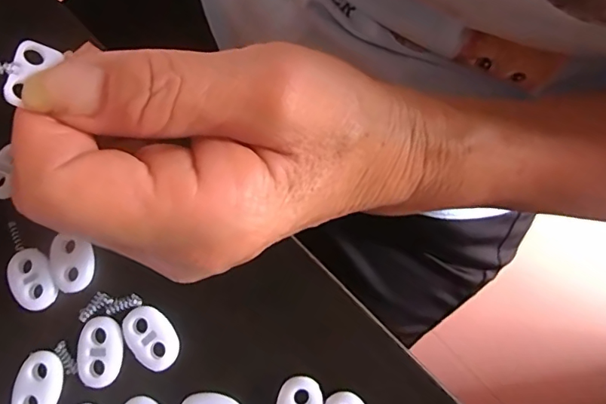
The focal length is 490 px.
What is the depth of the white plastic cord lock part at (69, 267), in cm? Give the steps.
Edge pixels: (67, 236), (67, 293)
Real size: about 2.1 cm
Size in pixels = 293 - 236 = 57 px
Depth = focal length * real size / size in pixels = 490 * 2.1 / 57 = 18.1 cm
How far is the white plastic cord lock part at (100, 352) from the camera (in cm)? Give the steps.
Edge pixels: (100, 316), (100, 388)
Real size: about 2.5 cm
Size in pixels = 388 - 316 = 72 px
Depth = focal length * real size / size in pixels = 490 * 2.5 / 72 = 17.0 cm
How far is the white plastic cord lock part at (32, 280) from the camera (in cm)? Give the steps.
Edge pixels: (21, 250), (41, 311)
Real size: about 2.4 cm
Size in pixels = sqrt((41 - 21)^2 + (311 - 250)^2) = 64 px
Depth = focal length * real size / size in pixels = 490 * 2.4 / 64 = 18.4 cm
